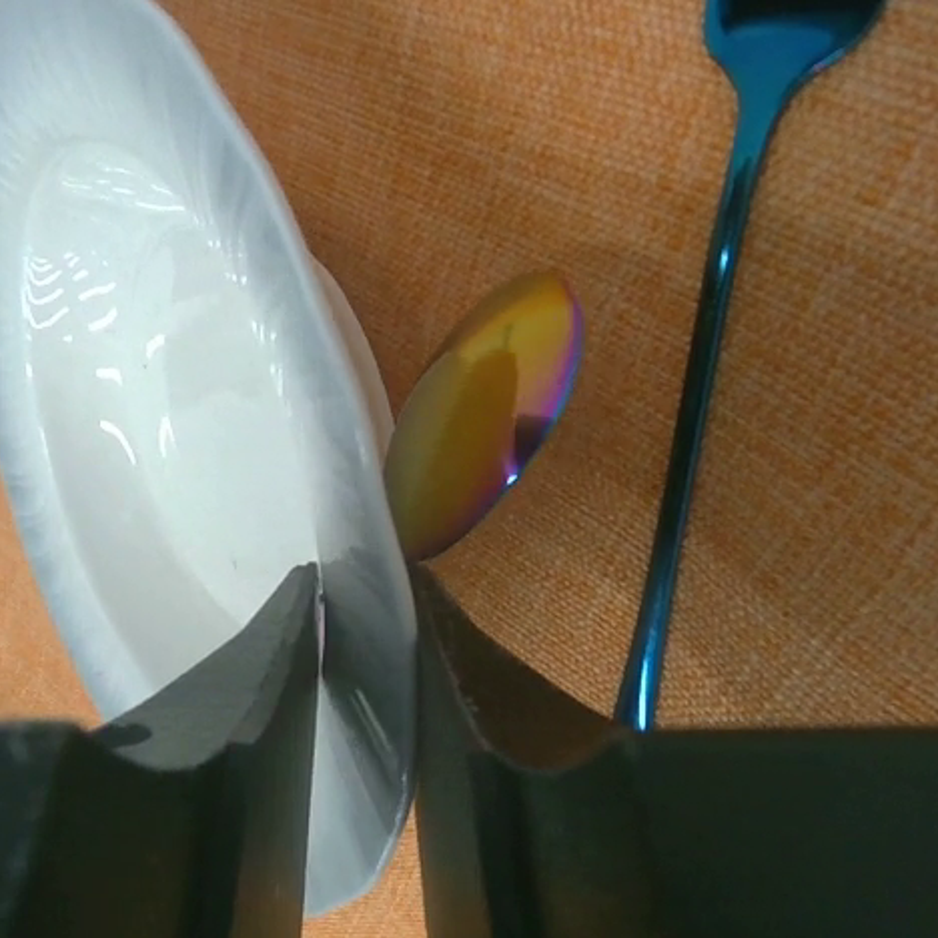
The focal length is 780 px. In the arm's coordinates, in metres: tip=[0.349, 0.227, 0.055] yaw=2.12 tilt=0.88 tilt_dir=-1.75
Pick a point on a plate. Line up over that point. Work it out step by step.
Plate: pixel (125, 401)
Spot straight below the gripper: (359, 583)
Gap right in the image ≈ -0.104 m
Gap up in the image ≈ 0.017 m
Image right, in the arm's axes = (cos(yaw), sin(yaw)) = (cos(2.12), sin(2.12)) = (-0.522, 0.853)
Image up, in the arm's axes = (-sin(yaw), cos(yaw)) = (-0.853, -0.522)
Move = gap right * image right + gap up * image up = -0.104 * (-0.522, 0.853) + 0.017 * (-0.853, -0.522) = (0.040, -0.098) m
Goal = tip + move = (0.349, 0.227) + (0.040, -0.098) = (0.389, 0.129) m
Length of the move = sqrt(0.040^2 + (-0.098)^2) = 0.106 m
Lined up before moving (within 0.02 m)? 0.106 >= 0.02, so no
